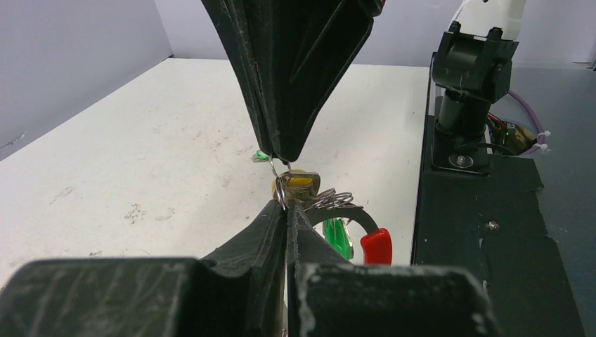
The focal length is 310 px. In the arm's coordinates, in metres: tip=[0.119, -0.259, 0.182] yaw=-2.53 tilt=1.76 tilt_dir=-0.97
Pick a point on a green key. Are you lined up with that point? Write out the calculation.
Green key: at (339, 238)
Spot straight below the gripper: (285, 206)
Offset right in the image: about 0.026 m
Offset up in the image: about 0.002 m
Image right, in the arm's axes = (cos(yaw), sin(yaw)) = (cos(-2.53), sin(-2.53)) = (-0.819, -0.574)
Image up, in the arm's axes = (-sin(yaw), cos(yaw)) = (0.574, -0.819)
Move = offset right * image right + offset up * image up = 0.026 * (-0.819, -0.574) + 0.002 * (0.574, -0.819) = (-0.020, -0.017) m
New position = tip + move = (0.119, -0.259) + (-0.020, -0.017) = (0.099, -0.276) m
Distance to move = sqrt((-0.020)^2 + (-0.017)^2) = 0.026 m
Lined up (within 0.02 m)? 0.026 >= 0.02, so no
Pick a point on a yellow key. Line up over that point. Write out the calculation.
Yellow key: at (299, 182)
Spot straight below the gripper: (285, 206)
Offset right in the image: about 0.007 m
Offset up in the image: about 0.006 m
Image right, in the arm's axes = (cos(yaw), sin(yaw)) = (cos(-2.53), sin(-2.53)) = (-0.819, -0.574)
Image up, in the arm's axes = (-sin(yaw), cos(yaw)) = (0.574, -0.819)
Move = offset right * image right + offset up * image up = 0.007 * (-0.819, -0.574) + 0.006 * (0.574, -0.819) = (-0.002, -0.009) m
New position = tip + move = (0.119, -0.259) + (-0.002, -0.009) = (0.117, -0.268) m
Distance to move = sqrt((-0.002)^2 + (-0.009)^2) = 0.009 m
Lined up before moving (within 0.02 m)? 0.009 < 0.02, so yes
